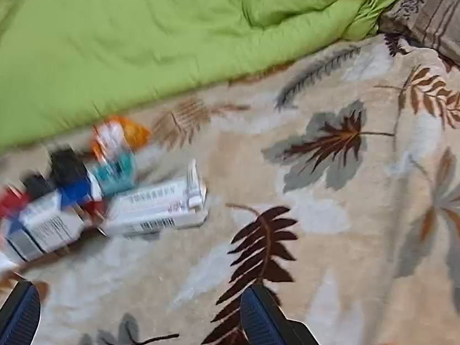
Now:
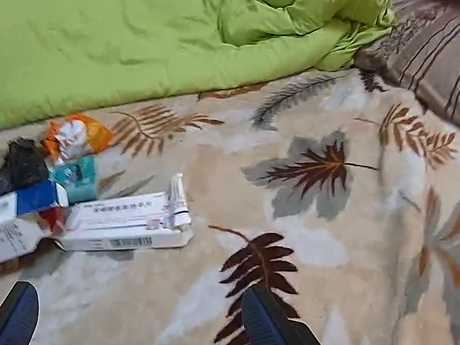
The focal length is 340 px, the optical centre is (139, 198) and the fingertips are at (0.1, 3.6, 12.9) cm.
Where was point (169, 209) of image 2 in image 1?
[187, 193]
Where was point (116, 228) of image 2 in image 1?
[146, 213]
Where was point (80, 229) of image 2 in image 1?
[118, 217]
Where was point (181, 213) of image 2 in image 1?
[195, 196]
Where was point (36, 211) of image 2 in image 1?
[76, 205]
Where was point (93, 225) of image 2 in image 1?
[128, 212]
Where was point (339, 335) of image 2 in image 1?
[331, 300]
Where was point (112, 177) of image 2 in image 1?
[148, 170]
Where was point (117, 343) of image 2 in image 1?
[139, 307]
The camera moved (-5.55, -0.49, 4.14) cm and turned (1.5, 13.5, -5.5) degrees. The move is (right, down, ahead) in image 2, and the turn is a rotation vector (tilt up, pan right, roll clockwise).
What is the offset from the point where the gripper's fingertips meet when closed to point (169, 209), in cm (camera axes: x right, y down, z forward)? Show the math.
Match in image 1: (187, 193)
Lens distortion: small
Corrected for the turn = (187, 193) rotated by (-1.5, -13.5, 5.5) degrees = (106, 203)
Parallax in x = 106 - 169 = -63 px
Pixels from centre = 106 - 139 = -33 px
Depth = (focal length × move right - pixels from centre × move ahead) / parallax = (340 × (-5.55) - (-33) × 4.14) / (-63) = (-1887 - (-136.62)) / (-63) = -1750.38 / (-63) = 27.8 cm
Right of the camera = (x - centre x) × depth / focal length = (169 - 139) × 27.8 / 340 = 2.5 cm
Down from the camera = (y - centre y) × depth / focal length = (209 - 198) × 27.8 / 340 = 0.9 cm
From the fingertips = (right, down, depth) - fingertips = (2.5, 0.9, 27.8) - (0.1, 3.6, 12.9) = (2.4, -2.7, 14.9) cm
Between the fingers? no
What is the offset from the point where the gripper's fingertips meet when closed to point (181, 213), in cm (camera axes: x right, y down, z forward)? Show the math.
Match in image 1: (195, 196)
Lens distortion: small
Corrected for the turn = (195, 196) rotated by (-1.5, -13.5, 5.5) degrees = (114, 206)
Parallax in x = 114 - 181 = -67 px
Pixels from centre = 114 - 139 = -25 px
Depth = (focal length × move right - pixels from centre × move ahead) / parallax = (340 × (-5.55) - (-25) × 4.14) / (-67) = (-1887 - (-103.5)) / (-67) = -1783.5 / (-67) = 26.6 cm
Right of the camera = (x - centre x) × depth / focal length = (181 - 139) × 26.6 / 340 = 3.3 cm
Down from the camera = (y - centre y) × depth / focal length = (213 - 198) × 26.6 / 340 = 1.2 cm
From the fingertips = (right, down, depth) - fingertips = (3.3, 1.2, 26.6) - (0.1, 3.6, 12.9) = (3.2, -2.4, 13.7) cm
Between the fingers? no
